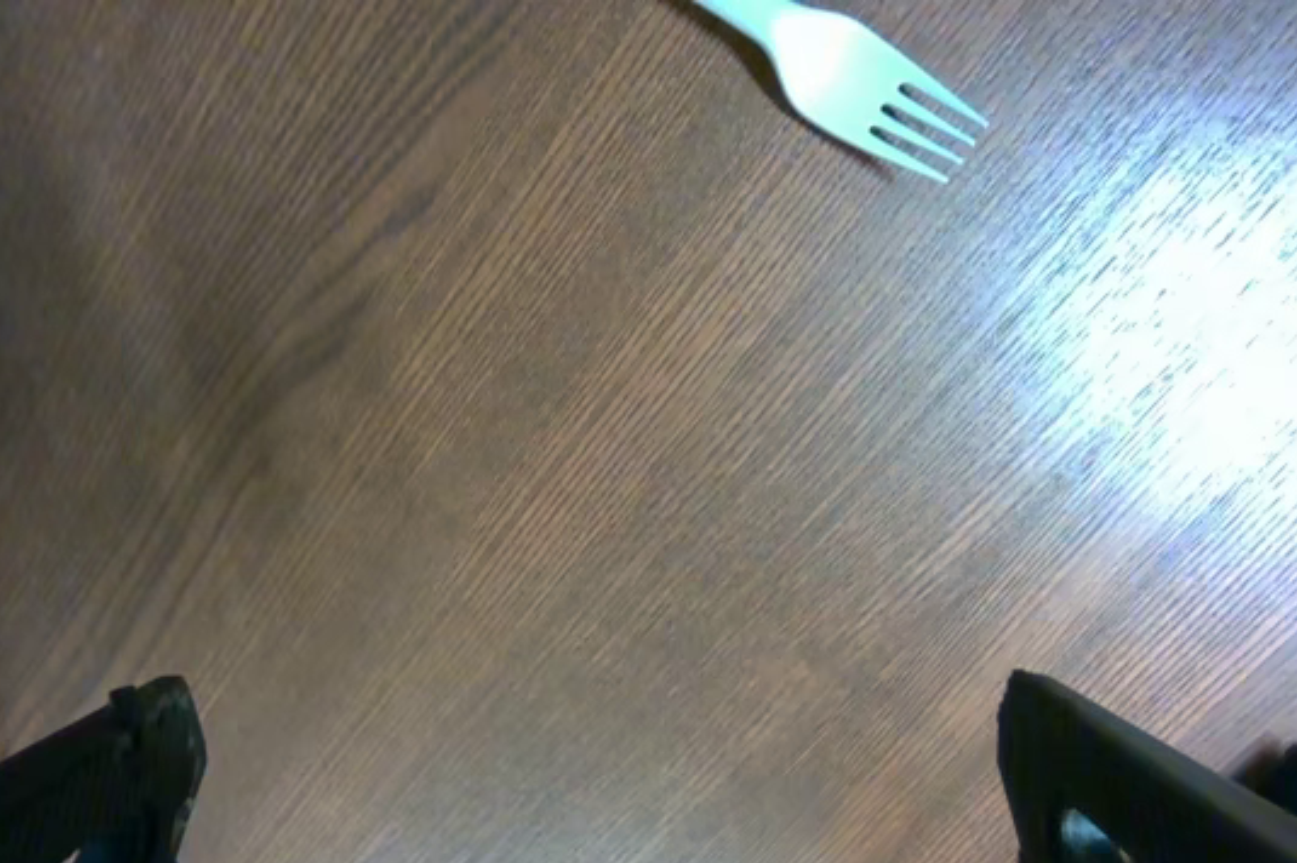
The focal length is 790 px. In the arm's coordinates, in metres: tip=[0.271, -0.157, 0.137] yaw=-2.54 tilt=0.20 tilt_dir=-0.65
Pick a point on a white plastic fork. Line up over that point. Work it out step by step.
White plastic fork: pixel (847, 76)
Spot straight below the gripper: (613, 434)
Offset right in the image ≈ 0.060 m
Offset up in the image ≈ 0.098 m
Image right, in the arm's axes = (cos(yaw), sin(yaw)) = (cos(-2.54), sin(-2.54)) = (-0.824, -0.566)
Image up, in the arm's axes = (-sin(yaw), cos(yaw)) = (0.566, -0.824)
Move = offset right × image right + offset up × image up = 0.060 × (-0.824, -0.566) + 0.098 × (0.566, -0.824) = (0.006, -0.115) m
New position = tip + move = (0.271, -0.157) + (0.006, -0.115) = (0.277, -0.272) m
Length of the move = √(0.006² + (-0.115)²) = 0.115 m
Lined up already (within 0.02 m)? 0.115 ≥ 0.02, so no
